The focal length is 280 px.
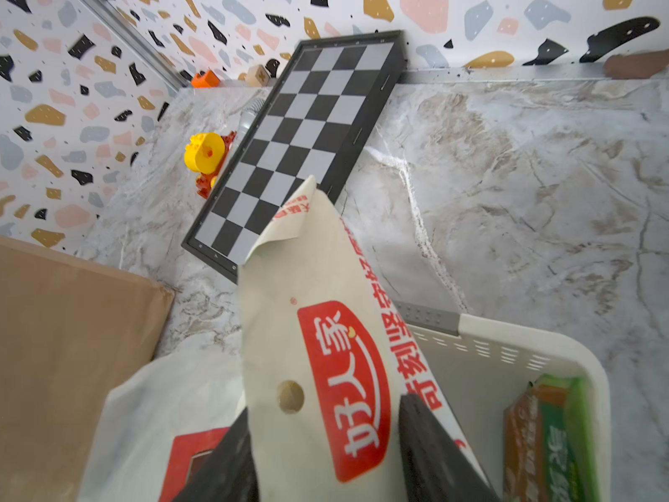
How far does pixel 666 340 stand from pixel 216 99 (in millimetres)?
730

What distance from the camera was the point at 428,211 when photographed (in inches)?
11.48

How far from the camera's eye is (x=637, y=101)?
23.9 cm

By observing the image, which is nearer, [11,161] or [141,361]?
[141,361]

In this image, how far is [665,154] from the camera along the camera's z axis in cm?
21.7

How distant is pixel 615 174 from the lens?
8.96 inches

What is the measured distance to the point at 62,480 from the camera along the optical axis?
315mm

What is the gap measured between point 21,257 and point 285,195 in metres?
0.29

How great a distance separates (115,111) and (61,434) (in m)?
0.68

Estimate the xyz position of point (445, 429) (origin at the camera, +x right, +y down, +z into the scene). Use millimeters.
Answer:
(31, 47, 79)

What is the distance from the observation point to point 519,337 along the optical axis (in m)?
0.15

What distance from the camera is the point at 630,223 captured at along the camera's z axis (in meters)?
0.21

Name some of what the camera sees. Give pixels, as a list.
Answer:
- cream-and-green packet [331,369]

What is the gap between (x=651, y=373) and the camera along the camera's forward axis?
7.12 inches

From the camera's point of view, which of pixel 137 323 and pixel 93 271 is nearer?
pixel 93 271

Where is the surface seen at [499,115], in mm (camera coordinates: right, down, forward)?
(173, -133, 293)

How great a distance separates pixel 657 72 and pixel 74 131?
978 mm

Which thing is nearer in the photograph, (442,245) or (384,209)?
(442,245)
